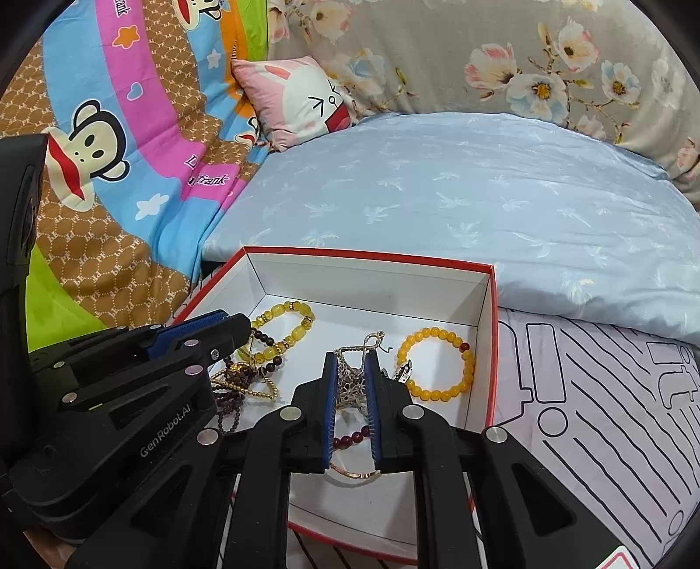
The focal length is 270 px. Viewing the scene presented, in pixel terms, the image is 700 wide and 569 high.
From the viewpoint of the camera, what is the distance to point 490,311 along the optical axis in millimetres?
156

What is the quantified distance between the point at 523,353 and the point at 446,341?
0.225ft

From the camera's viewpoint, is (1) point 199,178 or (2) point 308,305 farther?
(1) point 199,178

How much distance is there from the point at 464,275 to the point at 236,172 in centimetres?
46.7

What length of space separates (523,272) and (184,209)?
18.95 inches

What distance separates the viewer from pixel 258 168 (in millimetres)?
565

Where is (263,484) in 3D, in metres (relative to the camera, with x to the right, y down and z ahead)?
(-0.020, 0.044, 0.049)

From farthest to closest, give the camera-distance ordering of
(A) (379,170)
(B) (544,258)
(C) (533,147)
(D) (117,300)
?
1. (C) (533,147)
2. (A) (379,170)
3. (D) (117,300)
4. (B) (544,258)

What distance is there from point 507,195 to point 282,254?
301 millimetres

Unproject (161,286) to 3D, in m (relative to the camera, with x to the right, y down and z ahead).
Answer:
(-0.285, -0.011, 0.336)

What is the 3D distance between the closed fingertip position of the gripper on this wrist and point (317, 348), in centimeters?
10.5

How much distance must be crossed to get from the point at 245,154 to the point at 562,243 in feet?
1.953

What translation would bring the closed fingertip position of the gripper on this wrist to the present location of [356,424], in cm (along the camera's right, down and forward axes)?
(0.2, 5.4, 4.3)

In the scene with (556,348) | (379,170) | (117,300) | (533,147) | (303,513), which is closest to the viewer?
(303,513)

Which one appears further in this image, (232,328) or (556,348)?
(556,348)

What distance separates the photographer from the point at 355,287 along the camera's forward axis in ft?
0.771

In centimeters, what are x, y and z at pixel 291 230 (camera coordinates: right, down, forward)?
(-7.2, -7.7, 31.5)

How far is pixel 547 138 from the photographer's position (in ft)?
1.740

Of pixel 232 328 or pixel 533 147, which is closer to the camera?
pixel 232 328

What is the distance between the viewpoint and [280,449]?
63 millimetres

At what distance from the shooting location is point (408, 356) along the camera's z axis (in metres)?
0.208

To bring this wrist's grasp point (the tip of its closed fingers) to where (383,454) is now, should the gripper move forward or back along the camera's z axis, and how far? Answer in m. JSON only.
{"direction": "back", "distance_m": 0.066}

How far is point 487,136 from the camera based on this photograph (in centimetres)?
54.9

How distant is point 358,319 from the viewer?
245mm

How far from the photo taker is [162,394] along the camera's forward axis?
6.5 cm

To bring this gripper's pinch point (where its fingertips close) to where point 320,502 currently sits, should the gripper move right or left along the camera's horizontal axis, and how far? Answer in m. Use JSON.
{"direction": "left", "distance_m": 0.020}

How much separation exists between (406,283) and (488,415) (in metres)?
0.127
